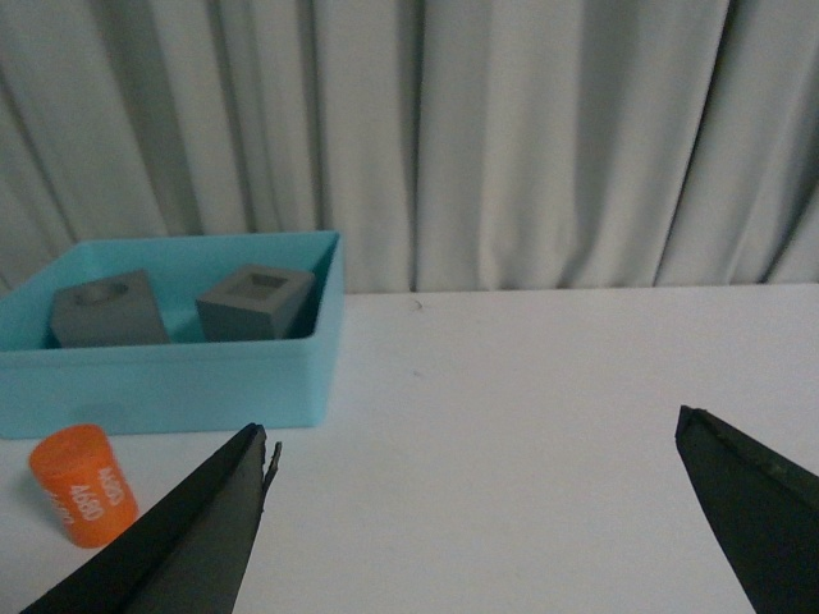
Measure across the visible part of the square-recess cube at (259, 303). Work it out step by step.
True size ≈ 10.5 cm
Edges: (197, 303), (303, 303)
Size in the image = 303 - 197 = 106 px
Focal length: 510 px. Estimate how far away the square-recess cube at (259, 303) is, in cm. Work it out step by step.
Depth = focal length × true size / size in the image = 510 × 10.5 / 106 = 50.5 cm
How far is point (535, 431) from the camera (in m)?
0.464
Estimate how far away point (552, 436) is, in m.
0.458
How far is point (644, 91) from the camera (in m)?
0.540
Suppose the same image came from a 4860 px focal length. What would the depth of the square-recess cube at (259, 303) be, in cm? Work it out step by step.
Depth = focal length × true size / size in the image = 4860 × 10.5 / 106 = 481.4 cm
